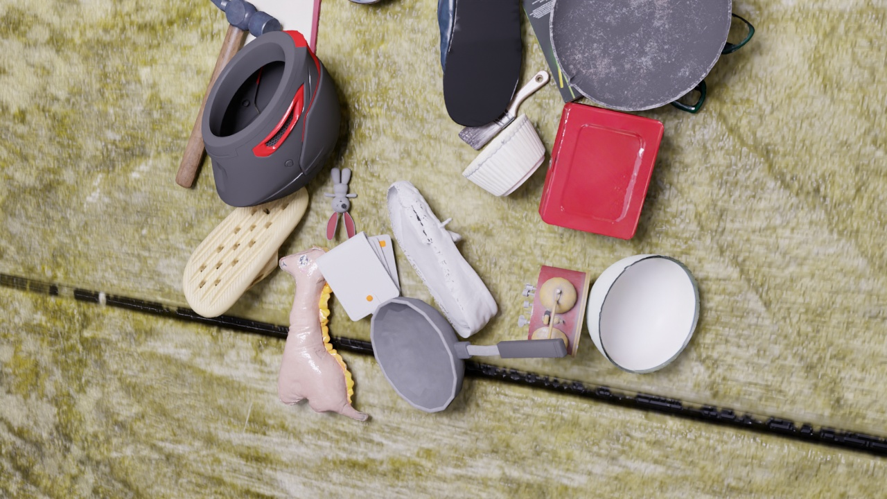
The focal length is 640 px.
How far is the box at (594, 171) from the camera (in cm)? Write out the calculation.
Endpoints: (612, 110), (584, 231)
Real span ~ 15.9 cm
Apparent span = sqrt((612 - 584)**2 + (231 - 110)**2) = 124 px
Depth = focal length * real span / apparent span = 640 * 15.9 / 124 = 82.1 cm
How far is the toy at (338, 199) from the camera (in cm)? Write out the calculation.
Endpoints: (345, 168), (348, 238)
Real span ~ 10.9 cm
Apparent span = sqrt((348 - 345)**2 + (238 - 168)**2) = 70 px
Depth = focal length * real span / apparent span = 640 * 10.9 / 70 = 99.7 cm
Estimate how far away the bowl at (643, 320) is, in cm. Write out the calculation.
Endpoints: (643, 255), (643, 373)
Real span ~ 15.2 cm
Apparent span = 373 - 255 = 118 px
Depth = focal length * real span / apparent span = 640 * 15.2 / 118 = 82.4 cm
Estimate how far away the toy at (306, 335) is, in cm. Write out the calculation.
Endpoints: (314, 247), (361, 421)
Real span ~ 28.6 cm
Apparent span = sqrt((361 - 314)**2 + (421 - 247)**2) = 180 px
Depth = focal length * real span / apparent span = 640 * 28.6 / 180 = 101.7 cm
